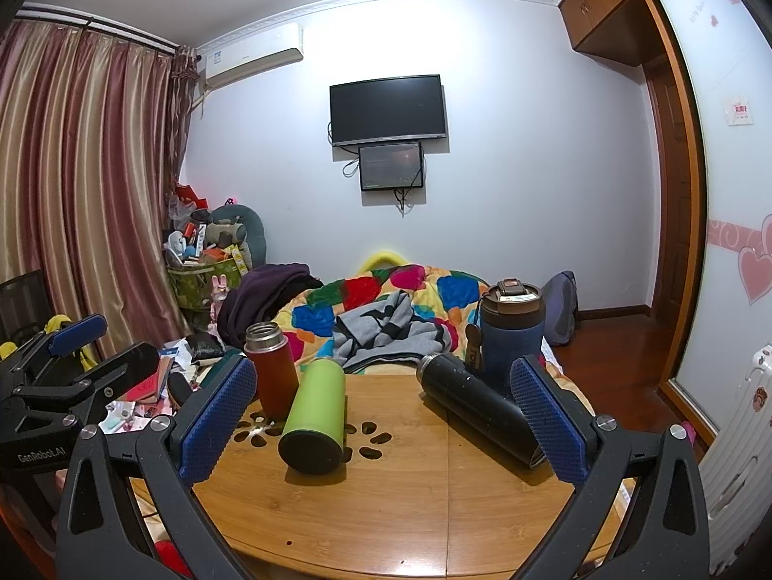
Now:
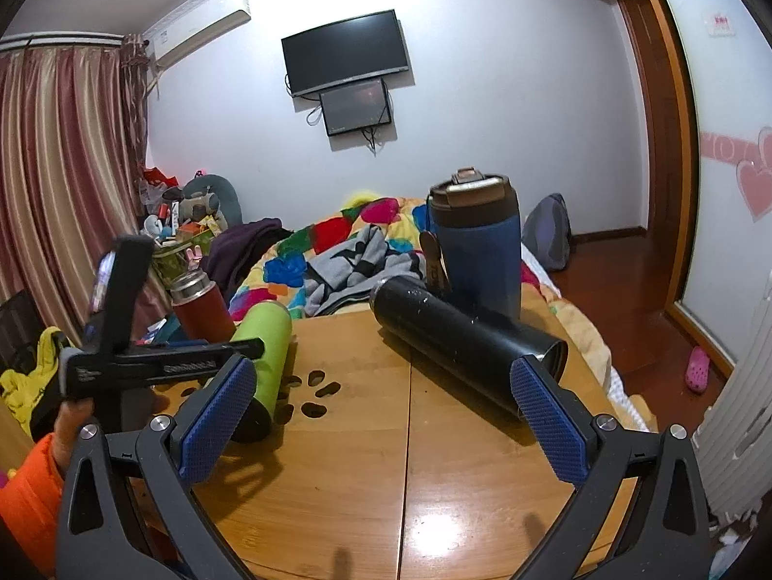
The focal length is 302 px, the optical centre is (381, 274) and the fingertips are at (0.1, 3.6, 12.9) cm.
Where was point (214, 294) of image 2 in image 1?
[286, 349]
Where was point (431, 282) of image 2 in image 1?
[469, 362]
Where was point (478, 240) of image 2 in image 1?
[513, 338]
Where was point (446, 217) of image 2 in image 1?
[493, 319]
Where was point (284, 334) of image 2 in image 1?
[342, 389]
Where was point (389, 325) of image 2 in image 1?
[433, 393]
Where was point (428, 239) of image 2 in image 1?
[474, 330]
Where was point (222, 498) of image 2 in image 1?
[294, 518]
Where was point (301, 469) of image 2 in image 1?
[364, 496]
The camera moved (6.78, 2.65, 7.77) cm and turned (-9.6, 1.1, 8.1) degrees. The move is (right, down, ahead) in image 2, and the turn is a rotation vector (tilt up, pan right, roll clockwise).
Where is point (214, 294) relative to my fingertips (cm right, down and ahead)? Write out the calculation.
In image 1: (286, 349)
Lens distortion: too large to triangulate
Depth ≈ 29.7 cm
Right of the camera ≈ -18.4 cm
Down from the camera ≈ 2.3 cm
From the fingertips = (right, down, depth) − fingertips = (-18.4, 2.3, 29.7) − (0.1, 3.6, 12.9) = (-18.5, -1.3, 16.8) cm
Is that point where the fingertips would close? no
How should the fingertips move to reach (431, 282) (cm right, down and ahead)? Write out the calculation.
In image 1: (469, 362)
Lens distortion: too large to triangulate
Depth ≈ 31.9 cm
Right of the camera = (x − centre x) × depth ÷ focal length = (431 − 381) × 31.9 ÷ 302 = 5.3 cm
Down from the camera = (y − centre y) × depth ÷ focal length = (282 − 274) × 31.9 ÷ 302 = 0.8 cm
From the fingertips = (right, down, depth) − fingertips = (5.3, 0.8, 31.9) − (0.1, 3.6, 12.9) = (5.2, -2.8, 19.0) cm
Is that point where the fingertips would close? no
